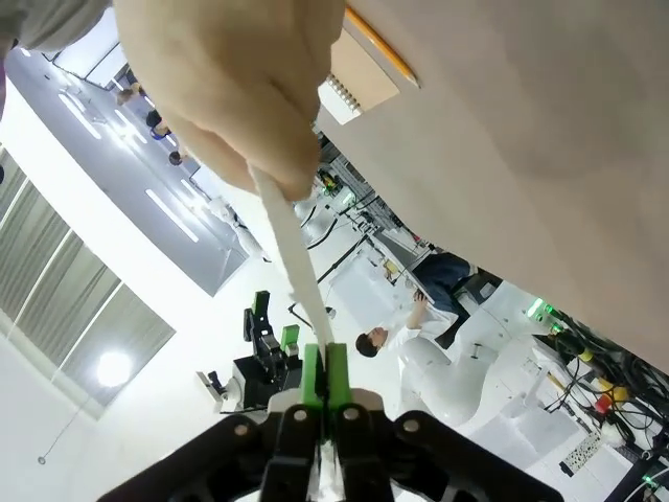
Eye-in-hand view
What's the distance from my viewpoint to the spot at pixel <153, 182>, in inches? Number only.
179.9
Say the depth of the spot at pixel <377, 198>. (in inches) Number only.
95.2
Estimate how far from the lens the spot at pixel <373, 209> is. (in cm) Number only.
245.1
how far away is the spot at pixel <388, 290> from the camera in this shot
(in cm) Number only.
291.9
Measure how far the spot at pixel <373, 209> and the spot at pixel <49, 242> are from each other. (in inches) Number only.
150.8
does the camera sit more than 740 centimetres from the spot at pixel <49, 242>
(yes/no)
no
